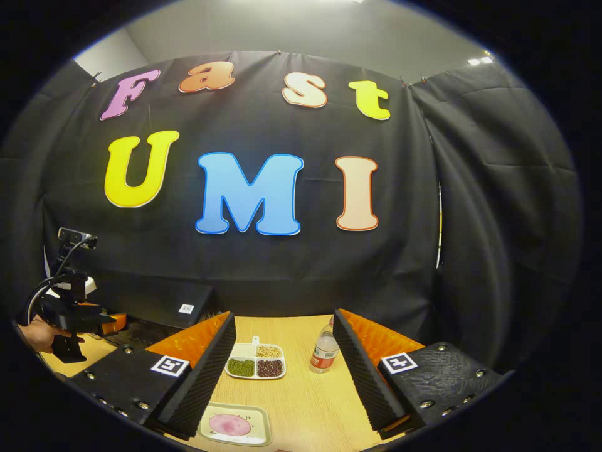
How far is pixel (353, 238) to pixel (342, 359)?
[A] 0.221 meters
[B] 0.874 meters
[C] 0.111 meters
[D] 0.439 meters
[D] 0.439 meters
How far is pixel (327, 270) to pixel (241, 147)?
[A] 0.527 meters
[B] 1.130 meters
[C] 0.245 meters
[A] 0.527 meters
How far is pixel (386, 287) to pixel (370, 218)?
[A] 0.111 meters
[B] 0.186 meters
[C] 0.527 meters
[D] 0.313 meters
[D] 0.313 meters
